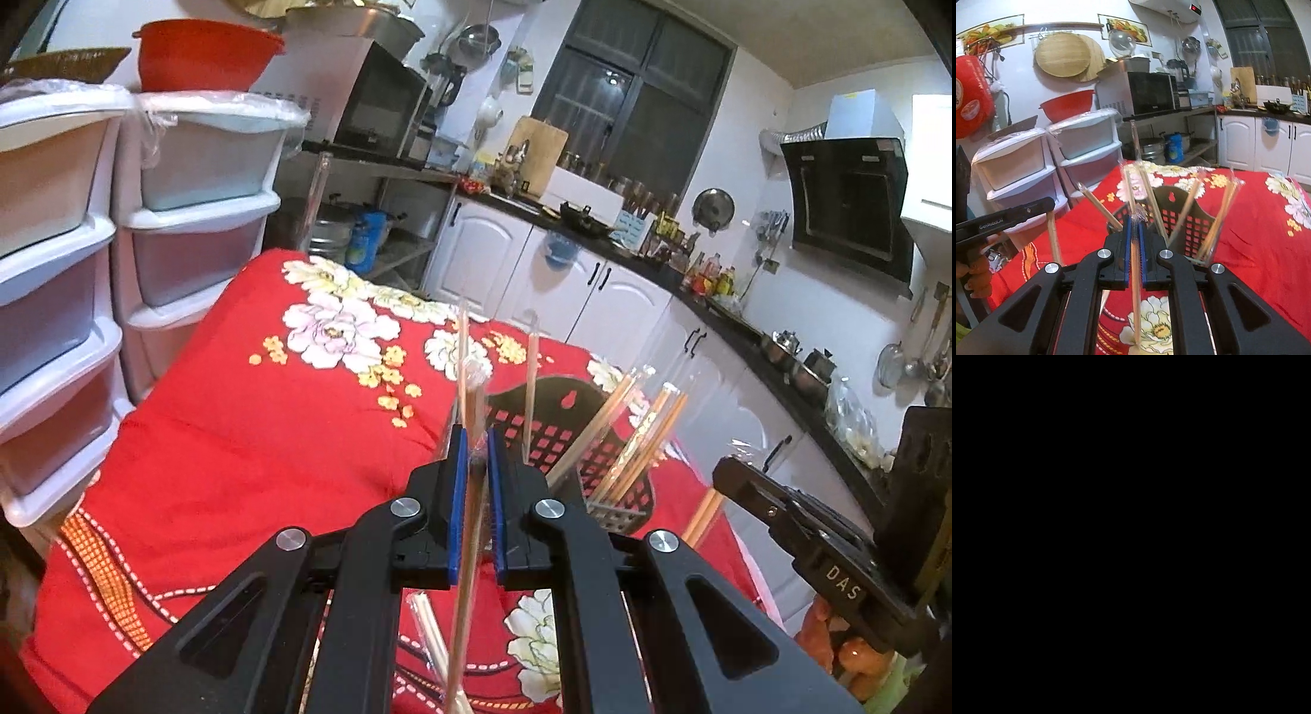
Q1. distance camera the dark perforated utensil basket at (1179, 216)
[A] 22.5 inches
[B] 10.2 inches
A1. [B]

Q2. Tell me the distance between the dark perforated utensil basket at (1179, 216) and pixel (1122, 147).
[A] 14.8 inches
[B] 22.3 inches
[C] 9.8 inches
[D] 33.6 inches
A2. [D]

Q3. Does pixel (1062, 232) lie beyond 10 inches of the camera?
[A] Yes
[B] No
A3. [A]

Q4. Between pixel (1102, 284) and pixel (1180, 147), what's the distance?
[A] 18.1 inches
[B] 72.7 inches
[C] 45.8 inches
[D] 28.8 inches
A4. [C]

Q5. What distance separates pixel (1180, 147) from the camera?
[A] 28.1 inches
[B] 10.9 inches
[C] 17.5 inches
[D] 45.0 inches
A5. [D]

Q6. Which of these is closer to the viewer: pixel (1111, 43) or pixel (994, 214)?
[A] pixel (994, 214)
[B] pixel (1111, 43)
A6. [A]

